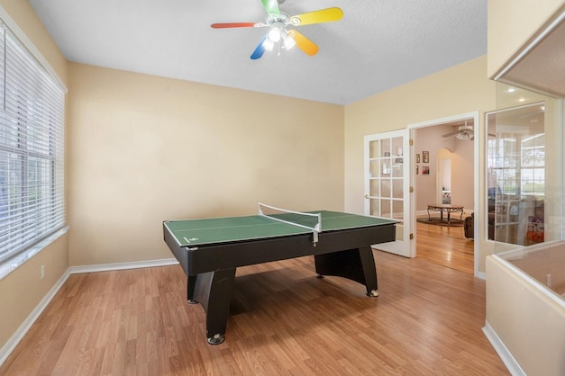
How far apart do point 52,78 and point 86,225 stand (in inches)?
68.2

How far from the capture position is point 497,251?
219cm

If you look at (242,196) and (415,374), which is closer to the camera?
(415,374)

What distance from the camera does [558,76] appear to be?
192cm

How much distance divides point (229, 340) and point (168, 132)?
2926 mm

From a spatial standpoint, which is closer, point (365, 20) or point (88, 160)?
point (365, 20)

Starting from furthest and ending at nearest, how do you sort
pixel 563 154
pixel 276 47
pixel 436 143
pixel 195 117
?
1. pixel 436 143
2. pixel 195 117
3. pixel 276 47
4. pixel 563 154

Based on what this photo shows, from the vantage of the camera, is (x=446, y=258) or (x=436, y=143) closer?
(x=446, y=258)

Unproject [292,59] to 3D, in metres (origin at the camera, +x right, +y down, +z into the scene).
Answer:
(0.12, -1.57, 3.34)

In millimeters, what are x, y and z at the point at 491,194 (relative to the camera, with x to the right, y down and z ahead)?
(2362, 77, 3084)

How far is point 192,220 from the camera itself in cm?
292

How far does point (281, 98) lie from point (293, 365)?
13.2ft

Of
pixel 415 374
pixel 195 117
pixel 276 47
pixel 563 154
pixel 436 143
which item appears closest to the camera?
pixel 415 374

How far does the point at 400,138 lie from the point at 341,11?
285 centimetres

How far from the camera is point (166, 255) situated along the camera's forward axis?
3857 mm

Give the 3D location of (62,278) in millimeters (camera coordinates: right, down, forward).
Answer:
(-2514, 1036, 3107)

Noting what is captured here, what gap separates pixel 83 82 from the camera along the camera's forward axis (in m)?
3.42

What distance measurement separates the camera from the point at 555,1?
1318 mm

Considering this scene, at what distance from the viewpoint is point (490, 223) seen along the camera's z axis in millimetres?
3222

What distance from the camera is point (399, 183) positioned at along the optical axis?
435cm

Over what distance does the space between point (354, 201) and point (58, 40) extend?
4.77 m

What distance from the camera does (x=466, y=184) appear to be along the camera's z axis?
27.7 ft

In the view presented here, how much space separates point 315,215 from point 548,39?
218 cm
